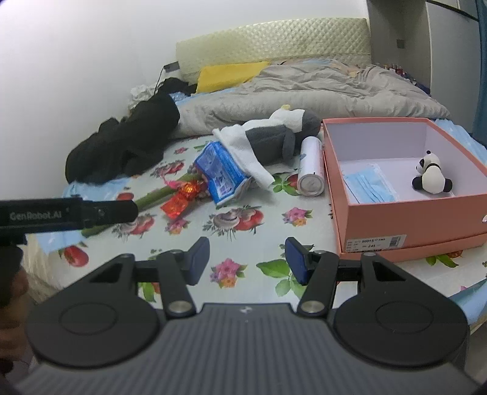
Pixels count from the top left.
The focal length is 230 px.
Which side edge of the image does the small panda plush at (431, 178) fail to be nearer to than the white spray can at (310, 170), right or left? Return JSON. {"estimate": "left"}
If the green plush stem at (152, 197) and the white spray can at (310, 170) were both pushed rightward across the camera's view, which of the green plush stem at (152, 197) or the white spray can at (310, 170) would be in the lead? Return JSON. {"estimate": "the white spray can"}
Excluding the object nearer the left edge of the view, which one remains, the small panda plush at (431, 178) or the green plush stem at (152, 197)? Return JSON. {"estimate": "the small panda plush"}
